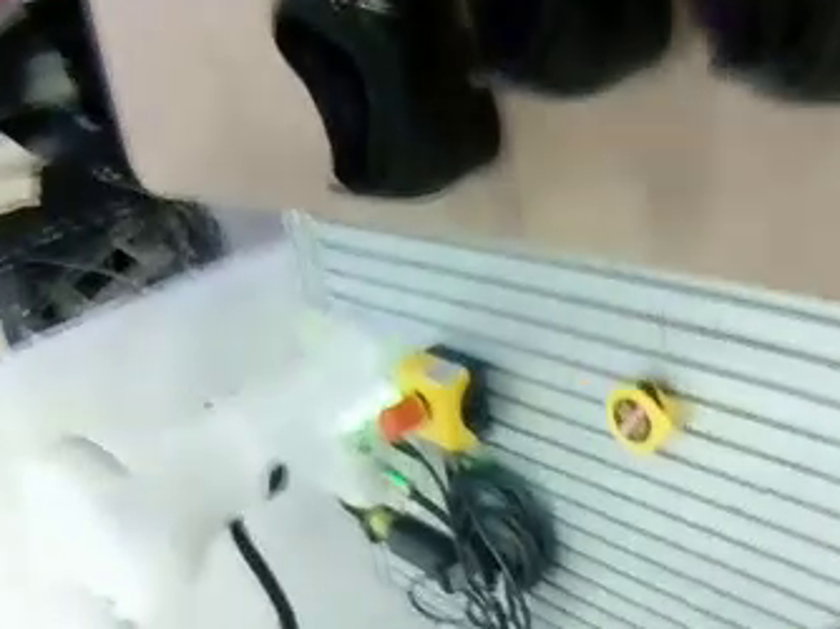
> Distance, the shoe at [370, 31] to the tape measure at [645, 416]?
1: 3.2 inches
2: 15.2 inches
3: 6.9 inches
2
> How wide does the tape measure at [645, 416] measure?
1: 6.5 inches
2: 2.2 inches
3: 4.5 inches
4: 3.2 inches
2
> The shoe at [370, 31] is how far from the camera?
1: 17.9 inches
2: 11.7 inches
1
